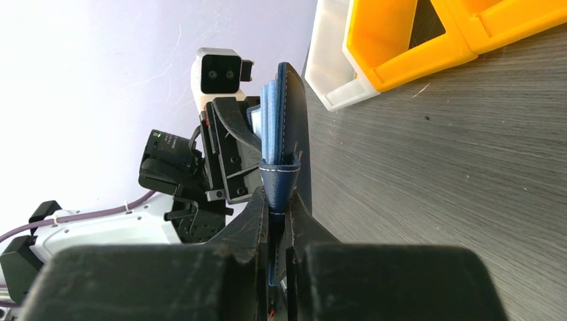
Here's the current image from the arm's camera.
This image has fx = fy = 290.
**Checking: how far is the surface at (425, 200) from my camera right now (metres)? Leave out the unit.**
0.277

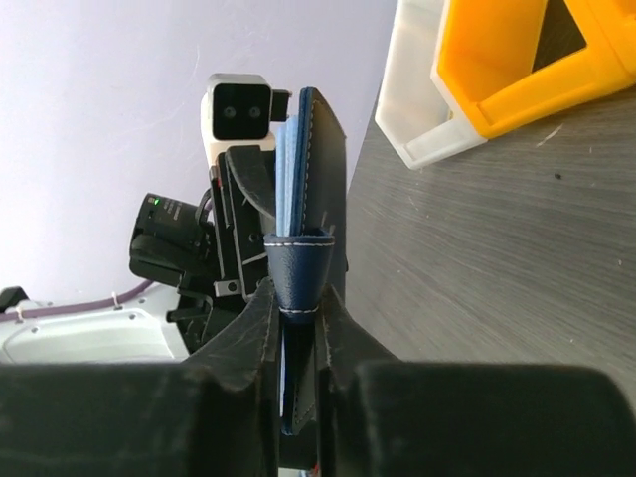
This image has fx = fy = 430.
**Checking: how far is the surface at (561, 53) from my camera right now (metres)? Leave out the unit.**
0.308

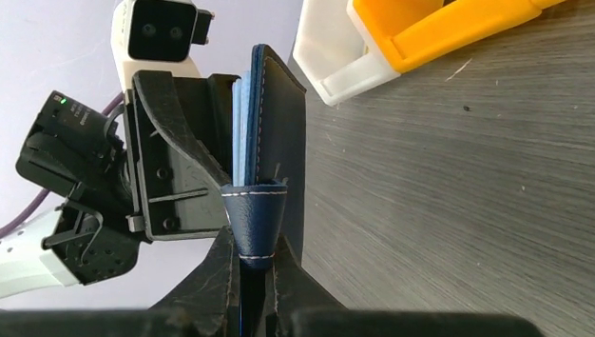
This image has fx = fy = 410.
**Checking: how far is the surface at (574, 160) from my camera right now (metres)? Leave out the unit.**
0.226

